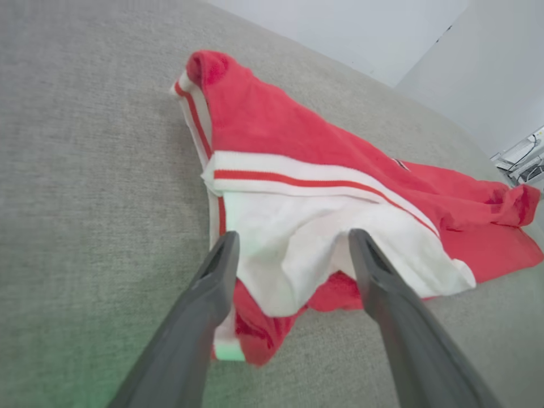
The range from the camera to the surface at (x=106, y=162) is 13.7 cm.
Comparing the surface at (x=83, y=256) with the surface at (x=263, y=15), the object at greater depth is the surface at (x=263, y=15).
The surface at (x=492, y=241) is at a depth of 28.6 cm.
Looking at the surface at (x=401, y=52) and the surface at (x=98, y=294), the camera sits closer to the surface at (x=98, y=294).
